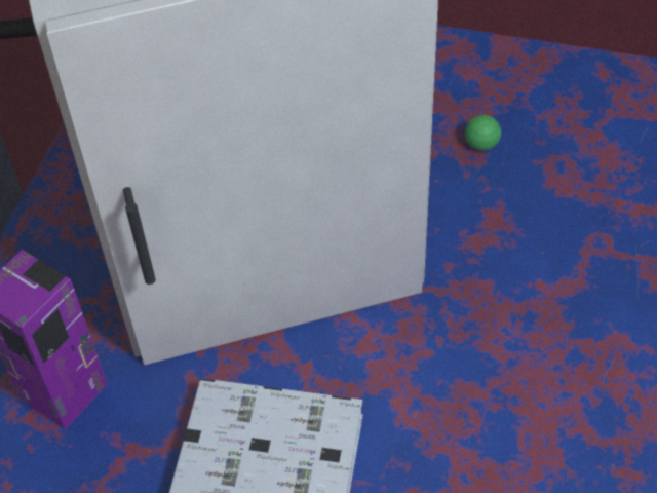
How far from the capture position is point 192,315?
122.6cm

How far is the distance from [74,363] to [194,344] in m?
0.140

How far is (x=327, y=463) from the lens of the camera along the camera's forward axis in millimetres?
1159

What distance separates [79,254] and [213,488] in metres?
0.363

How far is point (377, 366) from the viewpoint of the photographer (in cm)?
126.2

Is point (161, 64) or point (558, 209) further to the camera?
point (558, 209)

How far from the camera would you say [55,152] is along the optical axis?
1469 millimetres

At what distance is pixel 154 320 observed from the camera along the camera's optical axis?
47.81 inches

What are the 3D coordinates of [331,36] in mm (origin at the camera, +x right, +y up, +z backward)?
(2, 175, -983)

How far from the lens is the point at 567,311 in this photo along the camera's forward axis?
1297 mm

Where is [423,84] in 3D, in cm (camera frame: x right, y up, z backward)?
(8.5, 14.5, -106.0)

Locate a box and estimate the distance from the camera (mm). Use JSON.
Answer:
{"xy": [42, 337], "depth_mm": 1113}

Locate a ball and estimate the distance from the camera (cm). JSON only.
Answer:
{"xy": [482, 133], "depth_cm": 141.3}

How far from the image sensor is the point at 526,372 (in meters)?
1.251

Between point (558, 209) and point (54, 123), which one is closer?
point (558, 209)

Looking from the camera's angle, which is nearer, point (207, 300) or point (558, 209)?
point (207, 300)

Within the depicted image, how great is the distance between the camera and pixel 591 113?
1478 millimetres

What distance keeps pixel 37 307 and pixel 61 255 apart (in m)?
0.287

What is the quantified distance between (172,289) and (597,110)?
61.3 cm
